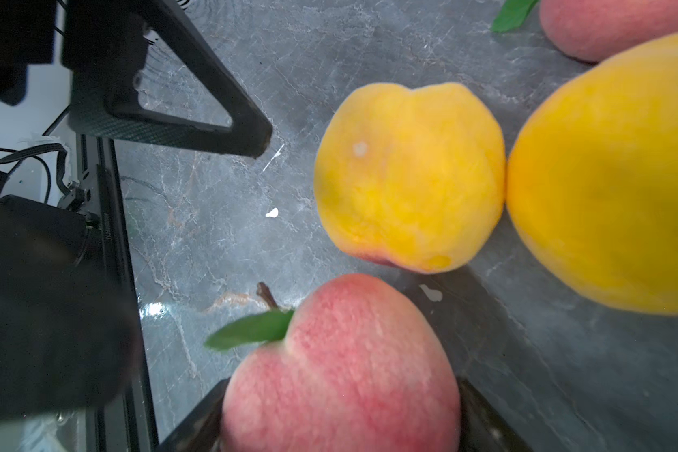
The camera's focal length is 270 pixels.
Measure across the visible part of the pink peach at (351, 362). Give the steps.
True size ≈ 6.0 cm
Opposite edges: (242, 362), (449, 362)
Size in pixels = 449 - 242 = 207 px
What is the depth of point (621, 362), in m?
0.10
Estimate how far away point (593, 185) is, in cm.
6.9
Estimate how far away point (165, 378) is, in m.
0.19
